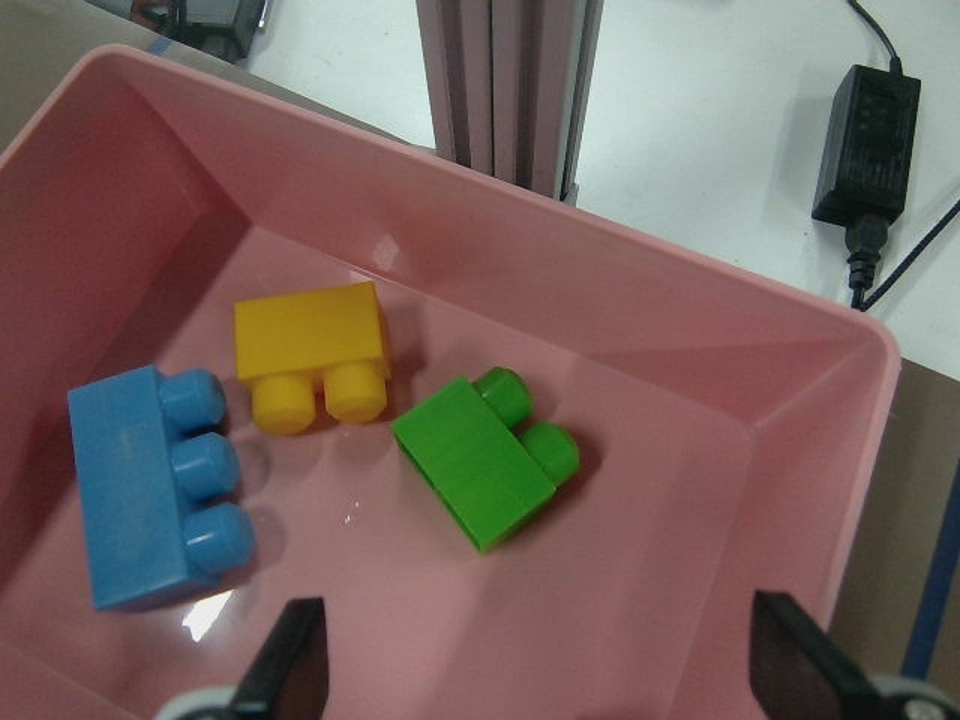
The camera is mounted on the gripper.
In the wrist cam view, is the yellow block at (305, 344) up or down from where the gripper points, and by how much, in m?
up by 0.048 meters
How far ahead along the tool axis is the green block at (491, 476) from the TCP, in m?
approx. 0.123 meters
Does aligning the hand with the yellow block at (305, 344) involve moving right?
no
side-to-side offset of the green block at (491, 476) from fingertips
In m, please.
left by 0.009 meters
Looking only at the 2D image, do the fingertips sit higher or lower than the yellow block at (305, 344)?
lower
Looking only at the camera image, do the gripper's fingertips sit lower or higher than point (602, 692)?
higher
